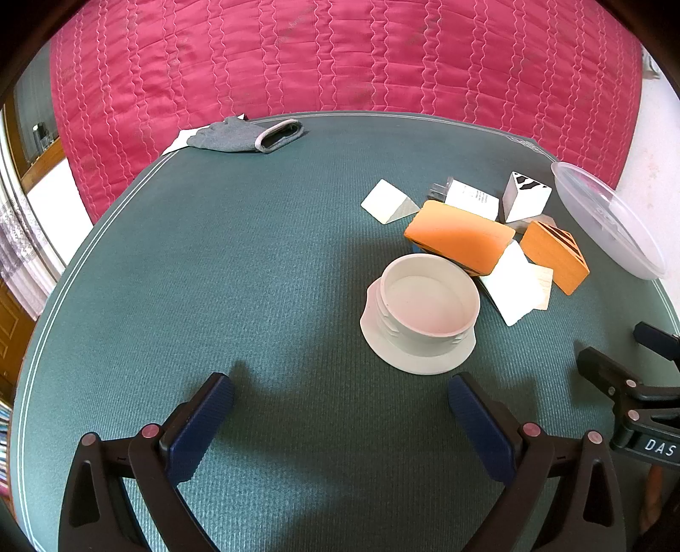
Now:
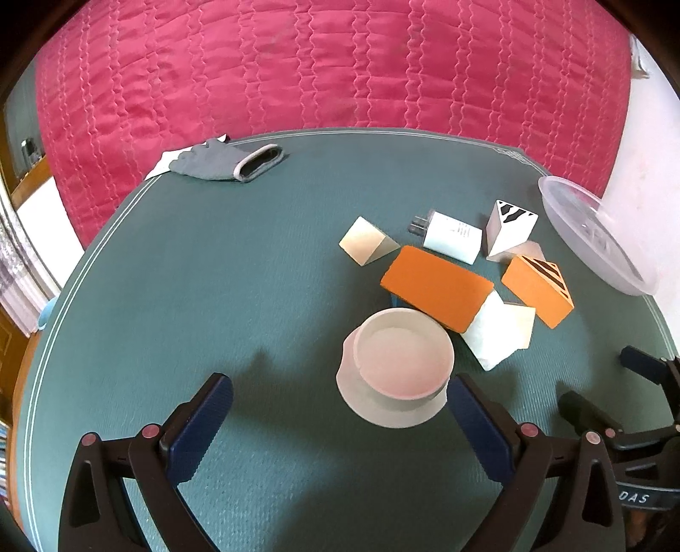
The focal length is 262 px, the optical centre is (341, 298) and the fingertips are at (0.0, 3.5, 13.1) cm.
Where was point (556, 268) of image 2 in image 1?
[571, 237]
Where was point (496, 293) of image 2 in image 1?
[517, 244]
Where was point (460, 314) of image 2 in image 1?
[483, 257]
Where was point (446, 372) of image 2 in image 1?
[473, 315]
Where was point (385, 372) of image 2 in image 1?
[413, 309]
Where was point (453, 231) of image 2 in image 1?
[471, 196]
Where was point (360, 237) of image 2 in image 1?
[382, 198]
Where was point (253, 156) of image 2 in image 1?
[274, 129]
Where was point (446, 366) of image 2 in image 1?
[473, 309]
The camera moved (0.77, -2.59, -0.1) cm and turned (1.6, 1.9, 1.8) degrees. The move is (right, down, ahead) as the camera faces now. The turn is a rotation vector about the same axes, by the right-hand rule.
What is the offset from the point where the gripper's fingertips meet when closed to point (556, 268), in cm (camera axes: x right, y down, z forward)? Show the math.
Same point in image 1: (571, 237)
Lens distortion: too large to triangulate
Estimated depth ~ 14.6 cm
Right of the camera ~ 16.0 cm
Down from the camera ~ -2.2 cm
Offset = (right, down, depth) - fingertips = (16.0, -2.2, 14.6) - (0.0, 3.5, 13.1) = (16.0, -5.7, 1.5) cm
Between the fingers? no
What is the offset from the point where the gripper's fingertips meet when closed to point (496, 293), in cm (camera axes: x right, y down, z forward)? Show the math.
Same point in image 1: (517, 244)
Lens distortion: too large to triangulate
Estimated depth ~ 12.0 cm
Right of the camera ~ 8.1 cm
Down from the camera ~ -0.3 cm
Offset = (right, down, depth) - fingertips = (8.1, -0.3, 12.0) - (0.0, 3.5, 13.1) = (8.1, -3.8, -1.1) cm
Between the fingers? no
